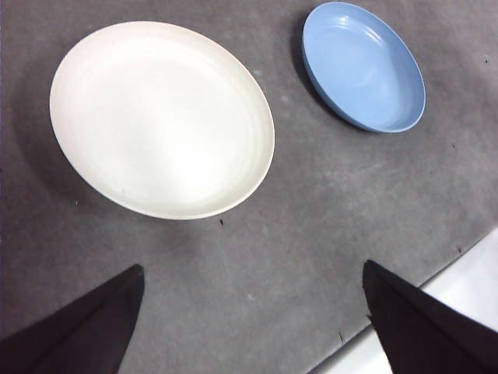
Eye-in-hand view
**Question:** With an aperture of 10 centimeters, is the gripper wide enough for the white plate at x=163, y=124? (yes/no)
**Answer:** No.

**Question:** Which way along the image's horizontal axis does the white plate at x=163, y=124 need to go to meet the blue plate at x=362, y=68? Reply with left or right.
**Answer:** Right.

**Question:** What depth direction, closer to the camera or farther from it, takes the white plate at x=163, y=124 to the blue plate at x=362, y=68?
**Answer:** Farther.

